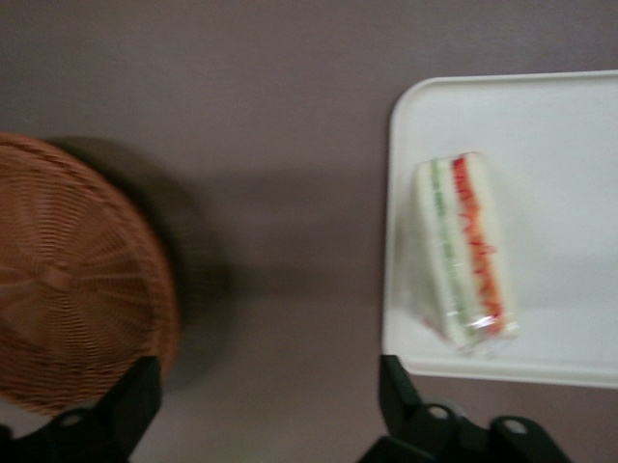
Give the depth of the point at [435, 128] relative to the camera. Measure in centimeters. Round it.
30
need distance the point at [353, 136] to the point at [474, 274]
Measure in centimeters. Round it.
14
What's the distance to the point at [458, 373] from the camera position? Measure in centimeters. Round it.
36
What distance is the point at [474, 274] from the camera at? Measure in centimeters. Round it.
25
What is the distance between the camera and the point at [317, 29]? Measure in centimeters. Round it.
29
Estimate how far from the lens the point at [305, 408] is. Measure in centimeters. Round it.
41
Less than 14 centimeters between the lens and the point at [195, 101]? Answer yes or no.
No.
